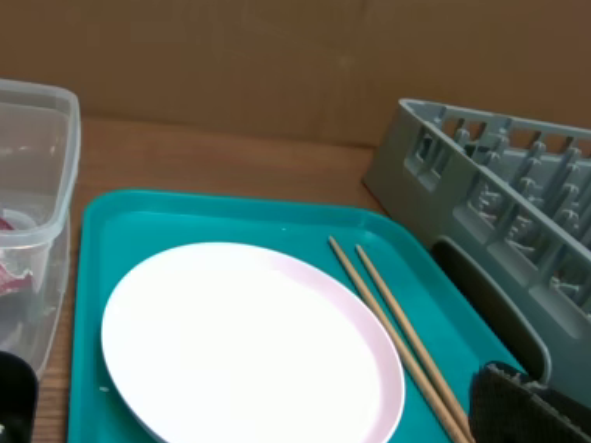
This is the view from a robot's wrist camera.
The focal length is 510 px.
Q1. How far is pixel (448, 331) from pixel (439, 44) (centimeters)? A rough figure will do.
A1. 40cm

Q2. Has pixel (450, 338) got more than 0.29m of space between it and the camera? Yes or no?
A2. yes

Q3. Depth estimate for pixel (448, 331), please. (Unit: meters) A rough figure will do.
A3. 0.41m

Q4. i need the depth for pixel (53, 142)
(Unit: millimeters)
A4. 347mm

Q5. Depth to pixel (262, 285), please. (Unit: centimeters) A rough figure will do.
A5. 38cm

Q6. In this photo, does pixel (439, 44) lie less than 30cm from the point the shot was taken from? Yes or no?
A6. no

